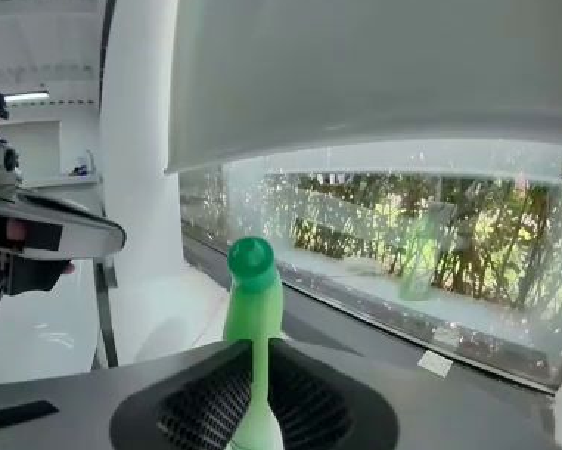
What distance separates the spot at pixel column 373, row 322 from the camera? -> I'd say 35cm.
